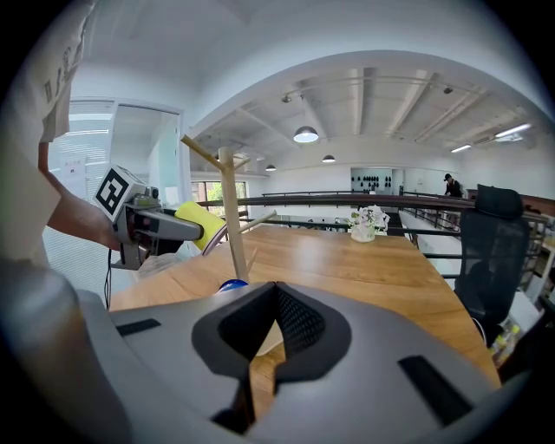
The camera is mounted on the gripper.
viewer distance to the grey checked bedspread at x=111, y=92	can't see any grey checked bedspread
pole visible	true
